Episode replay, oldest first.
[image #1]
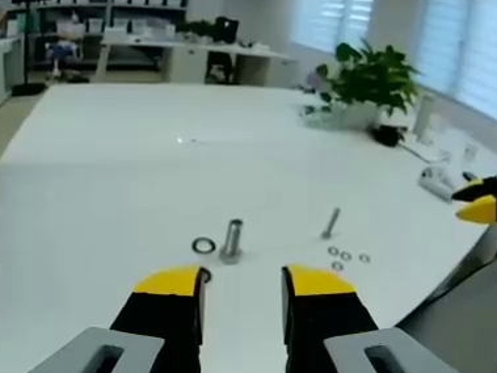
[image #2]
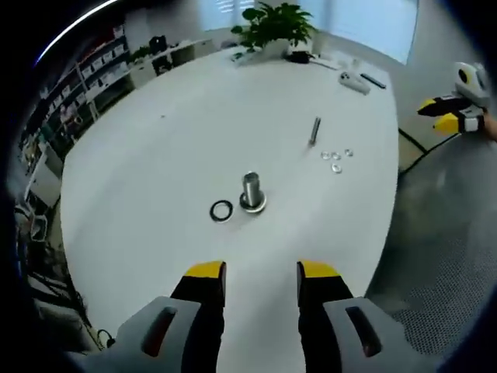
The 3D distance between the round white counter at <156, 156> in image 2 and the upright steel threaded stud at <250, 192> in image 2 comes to 25 centimeters.
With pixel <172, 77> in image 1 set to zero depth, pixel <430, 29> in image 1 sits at -95 centimeters.
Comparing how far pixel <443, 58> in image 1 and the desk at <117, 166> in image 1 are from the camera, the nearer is the desk at <117, 166> in image 1.
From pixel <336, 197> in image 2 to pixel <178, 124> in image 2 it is 38 centimeters.
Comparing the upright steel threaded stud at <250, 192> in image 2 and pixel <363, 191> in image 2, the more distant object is pixel <363, 191> in image 2.
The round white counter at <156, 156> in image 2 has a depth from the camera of 30 centimeters.
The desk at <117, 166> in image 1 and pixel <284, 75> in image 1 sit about 347 centimeters from each other.
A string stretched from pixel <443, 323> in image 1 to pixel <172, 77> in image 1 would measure 311 centimeters.
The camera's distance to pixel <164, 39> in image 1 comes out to 285 centimeters.
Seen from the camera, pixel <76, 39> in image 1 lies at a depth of 341 centimeters.
